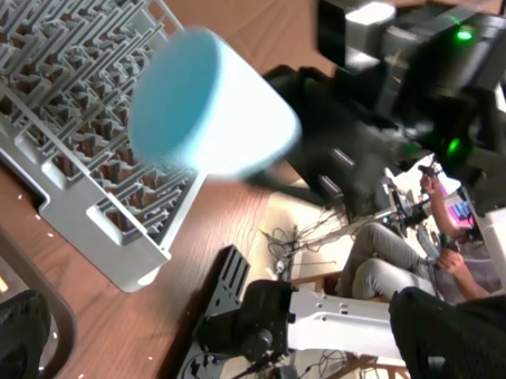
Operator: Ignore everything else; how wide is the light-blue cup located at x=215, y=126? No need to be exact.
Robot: My estimate is 9 cm.
